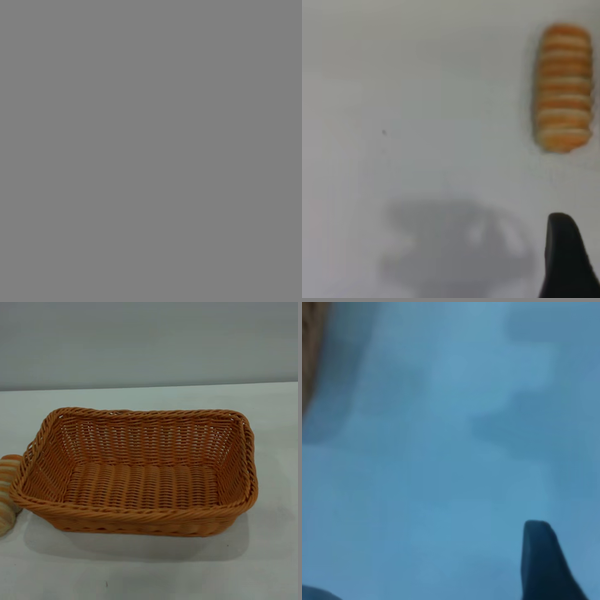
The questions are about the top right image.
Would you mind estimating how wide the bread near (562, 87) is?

I'd estimate 6.3 cm.

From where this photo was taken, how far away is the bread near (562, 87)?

The bread near (562, 87) sits about 40.4 cm away.

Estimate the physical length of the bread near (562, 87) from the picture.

I make the bread near (562, 87) about 14.3 cm.

